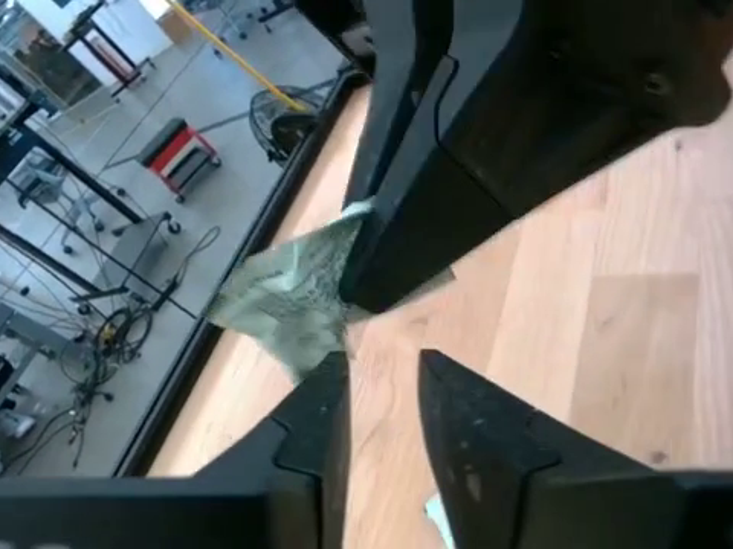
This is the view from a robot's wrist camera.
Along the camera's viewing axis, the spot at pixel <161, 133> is 3.17 meters out.
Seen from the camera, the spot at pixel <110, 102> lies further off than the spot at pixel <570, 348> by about 4.76 meters.
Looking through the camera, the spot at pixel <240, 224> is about 2.56 meters away.
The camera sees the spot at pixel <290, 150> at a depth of 0.60 meters.
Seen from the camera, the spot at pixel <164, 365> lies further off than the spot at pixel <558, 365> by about 1.84 meters.
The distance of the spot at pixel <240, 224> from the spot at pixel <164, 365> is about 0.83 meters.
